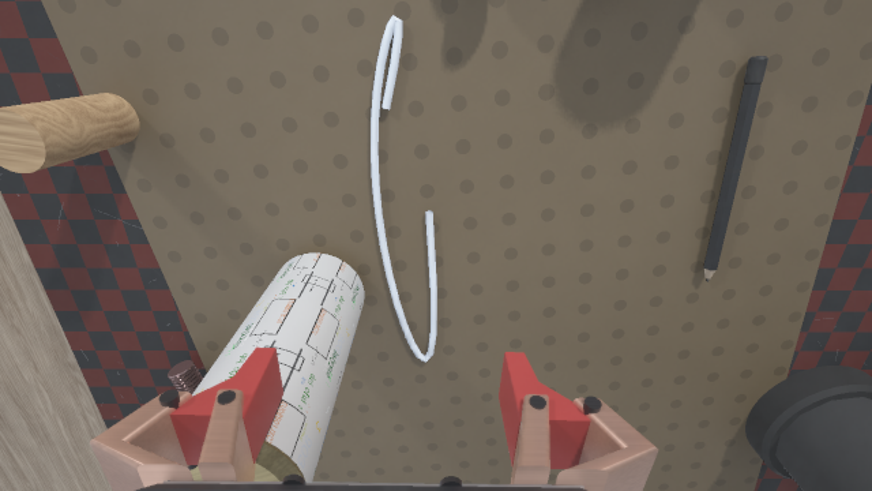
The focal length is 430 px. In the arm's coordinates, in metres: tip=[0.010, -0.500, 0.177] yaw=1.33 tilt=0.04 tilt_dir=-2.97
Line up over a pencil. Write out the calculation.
Pencil: pixel (735, 160)
Where the gripper would land: (411, 234)
Gap right in the image ≈ 0.166 m
Gap up in the image ≈ 0.051 m
Image right, in the arm's axes = (cos(yaw), sin(yaw)) = (cos(1.33), sin(1.33)) = (0.238, 0.971)
Image up, in the arm's axes = (-sin(yaw), cos(yaw)) = (-0.971, 0.238)
Move = gap right × image right + gap up × image up = 0.166 × (0.238, 0.971) + 0.051 × (-0.971, 0.238) = (-0.010, 0.173) m
Target = tip + move = (0.010, -0.500) + (-0.010, 0.173) = (0.000, -0.327) m
Distance to move = √((-0.010)² + 0.173²) = 0.173 m
Lined up already (within 0.02 m)? 0.173 ≥ 0.02, so no
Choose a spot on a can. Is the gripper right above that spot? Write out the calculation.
Can: pixel (307, 352)
Where the gripper would land: (411, 234)
Gap right in the image ≈ -0.038 m
Gap up in the image ≈ -0.017 m
Image right, in the arm's axes = (cos(yaw), sin(yaw)) = (cos(1.33), sin(1.33)) = (0.238, 0.971)
Image up, in the arm's axes = (-sin(yaw), cos(yaw)) = (-0.971, 0.238)
Move = gap right × image right + gap up × image up = -0.038 × (0.238, 0.971) + (-0.017) × (-0.971, 0.238) = (0.007, -0.041) m
Target = tip + move = (0.010, -0.500) + (0.007, -0.041) = (0.017, -0.541) m
Distance to move = √(0.007² + (-0.041)²) = 0.042 m
Lined up (within 0.02 m)? 0.042 ≥ 0.02, so no
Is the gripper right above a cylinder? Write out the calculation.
Cylinder: pixel (63, 130)
Where the gripper would land: (411, 234)
Gap right in the image ≈ -0.141 m
Gap up in the image ≈ 0.062 m
Image right, in the arm's axes = (cos(yaw), sin(yaw)) = (cos(1.33), sin(1.33)) = (0.238, 0.971)
Image up, in the arm's axes = (-sin(yaw), cos(yaw)) = (-0.971, 0.238)
Move = gap right × image right + gap up × image up = -0.141 × (0.238, 0.971) + 0.062 × (-0.971, 0.238) = (-0.094, -0.122) m
Target = tip + move = (0.010, -0.500) + (-0.094, -0.122) = (-0.084, -0.622) m
Distance to move = √((-0.094)² + (-0.122)²) = 0.154 m
Lined up (within 0.02 m)? 0.154 ≥ 0.02, so no
